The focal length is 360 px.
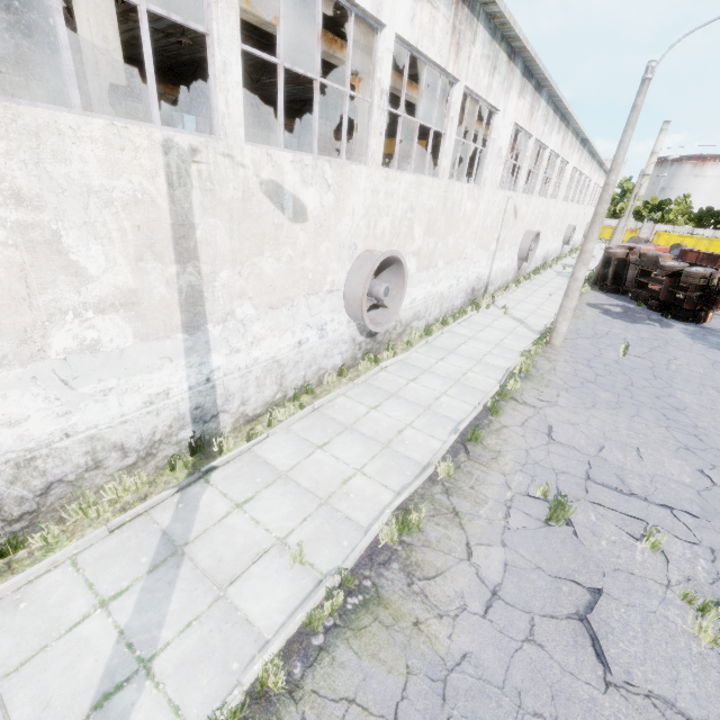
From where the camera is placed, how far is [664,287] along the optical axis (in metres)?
20.5

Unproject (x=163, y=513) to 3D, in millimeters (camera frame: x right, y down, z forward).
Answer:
(-3116, 2438, 5715)

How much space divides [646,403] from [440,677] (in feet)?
33.3

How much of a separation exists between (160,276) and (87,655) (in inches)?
187

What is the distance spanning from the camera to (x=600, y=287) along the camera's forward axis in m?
24.9

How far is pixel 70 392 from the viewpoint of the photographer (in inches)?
194

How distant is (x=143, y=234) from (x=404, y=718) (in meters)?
6.64

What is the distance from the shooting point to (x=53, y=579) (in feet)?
15.3

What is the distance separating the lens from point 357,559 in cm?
527

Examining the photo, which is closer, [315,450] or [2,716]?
[2,716]

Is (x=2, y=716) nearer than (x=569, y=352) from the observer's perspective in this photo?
Yes

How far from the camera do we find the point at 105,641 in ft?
13.5

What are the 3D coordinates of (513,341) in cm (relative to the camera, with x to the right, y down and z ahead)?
(608, -73, 1424)

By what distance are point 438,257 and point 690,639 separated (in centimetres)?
1149

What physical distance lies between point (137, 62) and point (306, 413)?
22454 millimetres

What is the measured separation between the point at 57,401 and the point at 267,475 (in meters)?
3.36

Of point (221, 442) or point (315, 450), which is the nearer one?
point (221, 442)

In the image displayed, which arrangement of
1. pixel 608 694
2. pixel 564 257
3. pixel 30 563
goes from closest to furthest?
pixel 608 694 < pixel 30 563 < pixel 564 257

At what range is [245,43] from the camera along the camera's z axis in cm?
1558

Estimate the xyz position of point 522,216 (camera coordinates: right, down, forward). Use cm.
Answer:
(955, -843, 2116)

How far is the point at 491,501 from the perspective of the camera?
6.57 metres

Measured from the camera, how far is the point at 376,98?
8.12 metres

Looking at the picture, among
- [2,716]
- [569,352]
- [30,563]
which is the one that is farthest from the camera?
[569,352]
